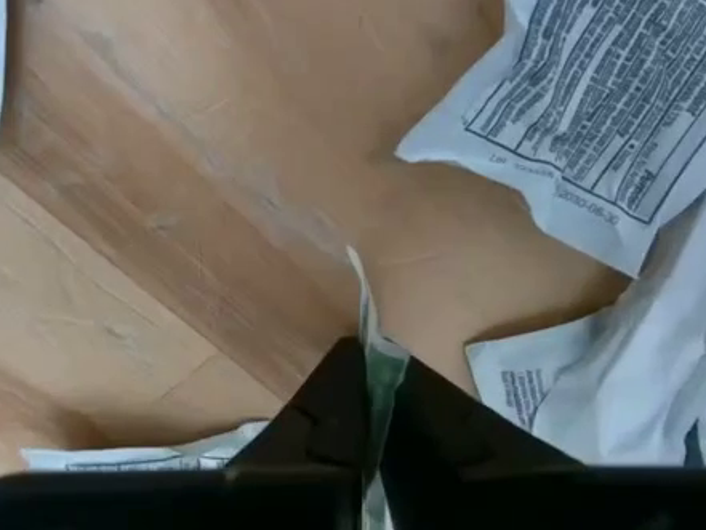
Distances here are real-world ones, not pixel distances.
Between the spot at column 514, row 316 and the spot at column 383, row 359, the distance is 3cm.
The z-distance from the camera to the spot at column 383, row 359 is 9cm.
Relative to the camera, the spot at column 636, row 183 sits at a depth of 9cm.
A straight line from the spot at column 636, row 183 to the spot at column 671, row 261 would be 2cm long.
